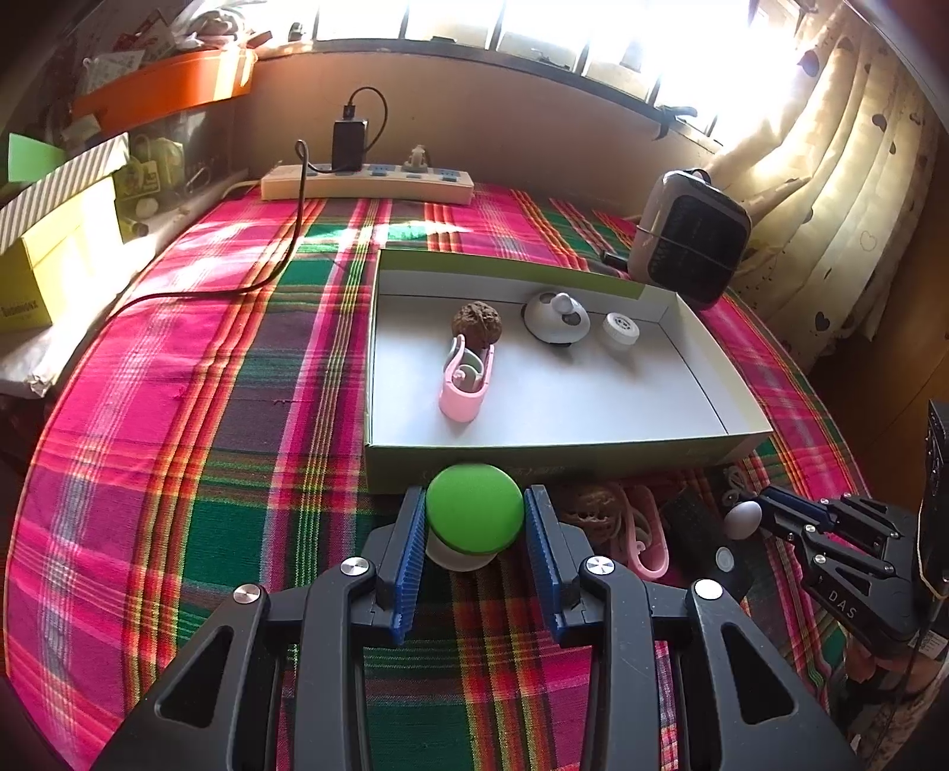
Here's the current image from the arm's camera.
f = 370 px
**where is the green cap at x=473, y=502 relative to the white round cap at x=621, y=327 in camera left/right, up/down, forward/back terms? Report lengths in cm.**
left: 10.2 centimetres, then down: 8.4 centimetres, then back: 12.2 centimetres

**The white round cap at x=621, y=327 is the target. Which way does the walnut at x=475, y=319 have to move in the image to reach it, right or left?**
right

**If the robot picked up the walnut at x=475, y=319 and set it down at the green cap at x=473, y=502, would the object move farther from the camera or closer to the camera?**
closer

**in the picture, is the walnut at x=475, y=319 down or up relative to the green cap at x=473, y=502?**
up

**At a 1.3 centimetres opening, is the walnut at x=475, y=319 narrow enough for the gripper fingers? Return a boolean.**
false

